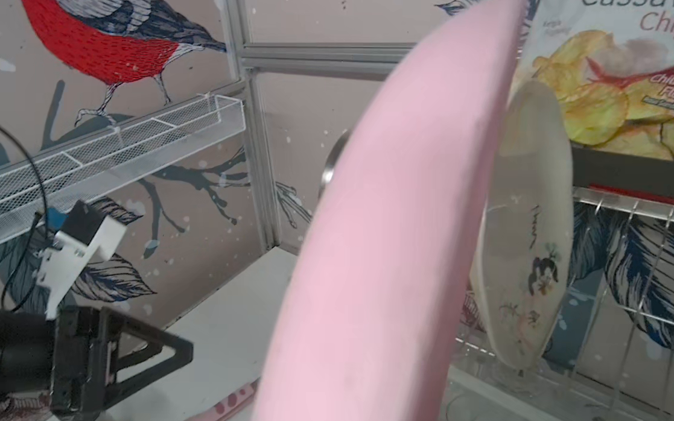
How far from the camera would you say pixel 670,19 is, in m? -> 0.404 m.
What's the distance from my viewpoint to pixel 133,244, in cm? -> 72.1 cm.
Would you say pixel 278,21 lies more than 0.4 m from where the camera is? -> Yes.
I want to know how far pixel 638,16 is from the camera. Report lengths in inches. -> 16.2 in.
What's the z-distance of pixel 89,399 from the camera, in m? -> 0.240 m.
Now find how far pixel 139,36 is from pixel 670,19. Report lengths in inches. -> 26.2 in.
